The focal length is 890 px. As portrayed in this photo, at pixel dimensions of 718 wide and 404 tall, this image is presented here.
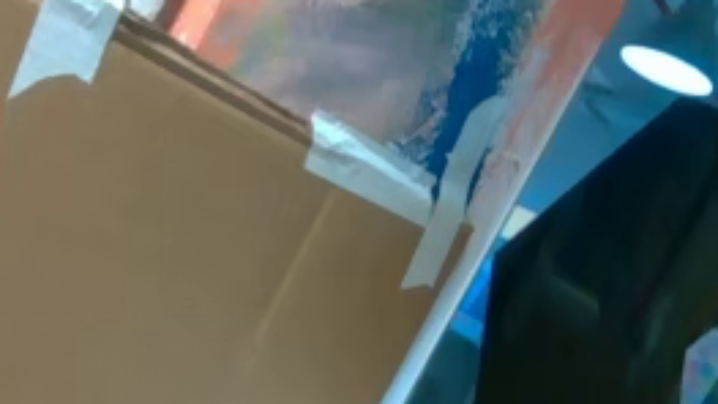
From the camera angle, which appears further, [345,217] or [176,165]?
[345,217]

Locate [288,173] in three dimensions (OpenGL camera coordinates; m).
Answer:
(-0.056, 0.022, -0.677)

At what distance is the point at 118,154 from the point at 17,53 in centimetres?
9.8

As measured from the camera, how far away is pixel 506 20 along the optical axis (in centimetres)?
80.7

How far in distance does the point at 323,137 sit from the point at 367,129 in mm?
49

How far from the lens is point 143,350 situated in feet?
2.069

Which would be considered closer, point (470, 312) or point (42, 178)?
point (42, 178)

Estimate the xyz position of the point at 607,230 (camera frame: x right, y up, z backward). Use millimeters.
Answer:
(226, -27, -851)

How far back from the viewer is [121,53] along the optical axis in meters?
0.534

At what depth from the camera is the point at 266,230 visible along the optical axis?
68.1 centimetres

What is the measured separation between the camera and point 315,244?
0.730 m

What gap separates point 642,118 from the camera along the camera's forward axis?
86.3 centimetres

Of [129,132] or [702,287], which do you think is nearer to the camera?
[129,132]

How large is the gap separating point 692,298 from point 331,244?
1.030 ft

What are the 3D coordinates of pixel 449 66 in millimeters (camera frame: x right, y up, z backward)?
(74, 114, -775)

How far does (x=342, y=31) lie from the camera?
0.668m

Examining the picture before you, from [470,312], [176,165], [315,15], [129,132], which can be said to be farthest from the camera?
[470,312]

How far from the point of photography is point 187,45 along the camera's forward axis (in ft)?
1.872

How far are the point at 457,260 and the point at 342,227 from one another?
185 millimetres

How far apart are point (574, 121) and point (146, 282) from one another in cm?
48.0

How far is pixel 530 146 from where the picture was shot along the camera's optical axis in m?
0.909

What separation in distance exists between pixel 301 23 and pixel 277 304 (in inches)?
8.98

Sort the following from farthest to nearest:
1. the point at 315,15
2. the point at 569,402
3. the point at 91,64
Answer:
the point at 569,402
the point at 315,15
the point at 91,64
